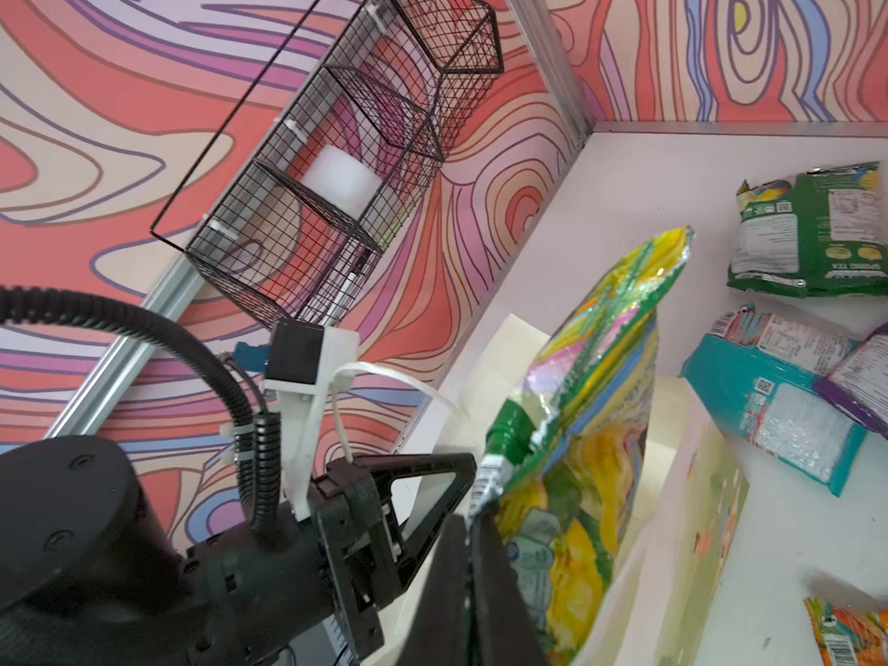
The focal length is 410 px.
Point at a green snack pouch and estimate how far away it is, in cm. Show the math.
Position in the image: (811, 247)
Opposite edges: (814, 170), (816, 296)
Apparent size = √((816 - 814)² + (296 - 170)²) = 126 px
True size ≈ 14.0 cm
Distance = focal length × true size / apparent size = 410 × 14.0 / 126 = 45.6 cm
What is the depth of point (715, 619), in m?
0.351
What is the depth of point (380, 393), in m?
0.673
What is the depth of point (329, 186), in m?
0.397
